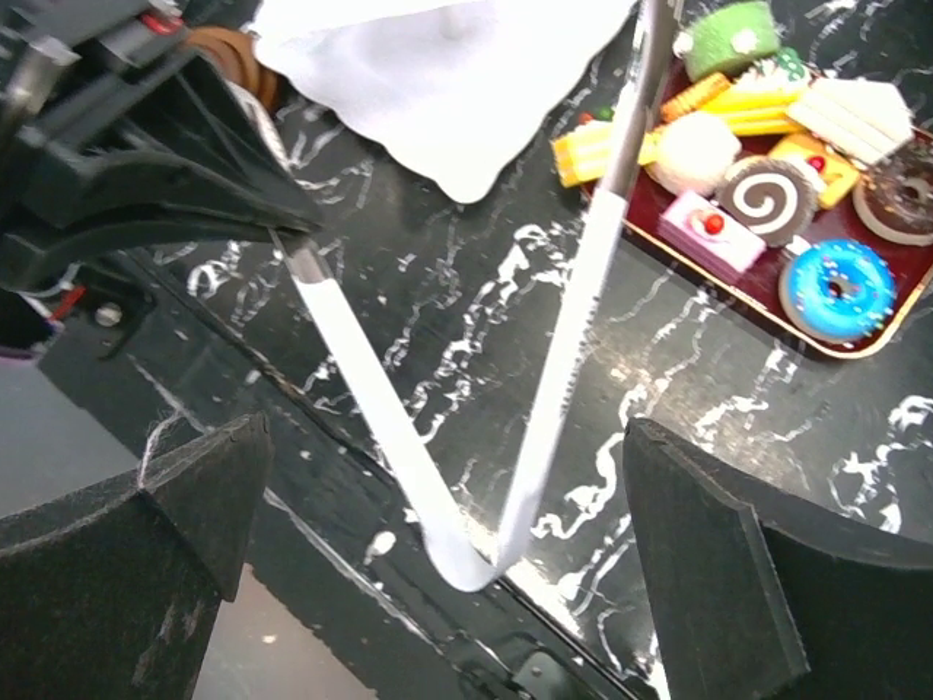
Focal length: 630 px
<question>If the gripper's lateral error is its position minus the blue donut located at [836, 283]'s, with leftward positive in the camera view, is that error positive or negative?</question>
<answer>positive</answer>
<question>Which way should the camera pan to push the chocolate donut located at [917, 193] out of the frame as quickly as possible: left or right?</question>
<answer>left</answer>
